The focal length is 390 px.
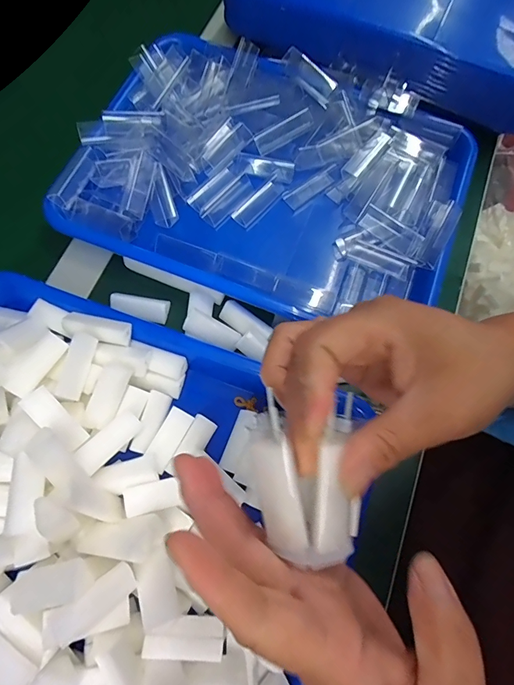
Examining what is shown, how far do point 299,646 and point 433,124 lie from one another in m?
0.420

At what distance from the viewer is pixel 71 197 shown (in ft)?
1.097

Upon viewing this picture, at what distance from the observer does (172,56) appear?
1.239 feet

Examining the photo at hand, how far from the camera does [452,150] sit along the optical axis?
36.7cm

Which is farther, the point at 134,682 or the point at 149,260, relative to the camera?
the point at 149,260

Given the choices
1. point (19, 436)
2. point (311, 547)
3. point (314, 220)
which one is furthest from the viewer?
point (314, 220)

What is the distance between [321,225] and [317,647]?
31.8 cm

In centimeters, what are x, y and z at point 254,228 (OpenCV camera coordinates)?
(-0.2, -10.4, 35.9)

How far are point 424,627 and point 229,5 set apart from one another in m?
0.504

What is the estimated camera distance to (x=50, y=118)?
2.053 feet

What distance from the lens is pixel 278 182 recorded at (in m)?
0.367

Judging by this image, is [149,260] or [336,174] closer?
[149,260]

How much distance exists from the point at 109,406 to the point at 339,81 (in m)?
0.357

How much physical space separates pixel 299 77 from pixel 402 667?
0.419 metres

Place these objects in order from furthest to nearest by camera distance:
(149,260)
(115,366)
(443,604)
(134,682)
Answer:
(149,260) > (115,366) > (134,682) > (443,604)

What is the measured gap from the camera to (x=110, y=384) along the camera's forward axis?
10.86 inches

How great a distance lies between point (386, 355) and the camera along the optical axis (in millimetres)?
171

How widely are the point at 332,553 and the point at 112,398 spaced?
0.590ft

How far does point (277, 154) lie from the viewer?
0.365m

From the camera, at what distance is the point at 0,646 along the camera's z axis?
0.217 meters

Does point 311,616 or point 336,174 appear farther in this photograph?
point 336,174

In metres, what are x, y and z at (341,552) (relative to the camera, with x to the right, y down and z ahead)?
(0.037, 0.091, 0.170)

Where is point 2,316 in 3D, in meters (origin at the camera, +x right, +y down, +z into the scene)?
(-0.199, -0.021, 0.307)
